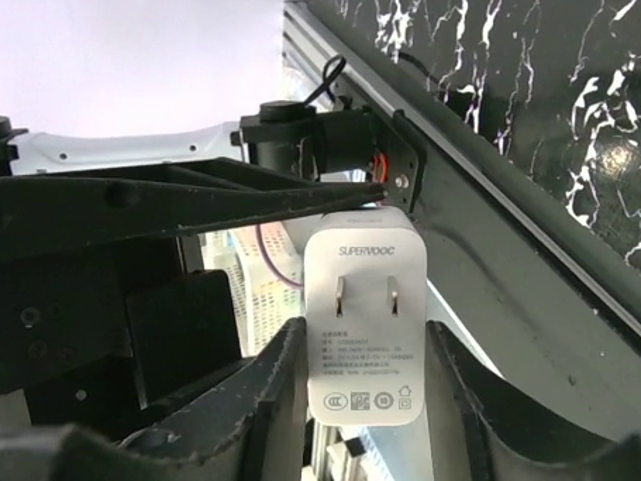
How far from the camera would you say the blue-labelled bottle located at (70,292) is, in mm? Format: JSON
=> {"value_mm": null}
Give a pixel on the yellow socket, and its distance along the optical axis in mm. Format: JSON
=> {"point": null, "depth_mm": null}
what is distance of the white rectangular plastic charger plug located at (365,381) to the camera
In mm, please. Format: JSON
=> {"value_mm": 145}
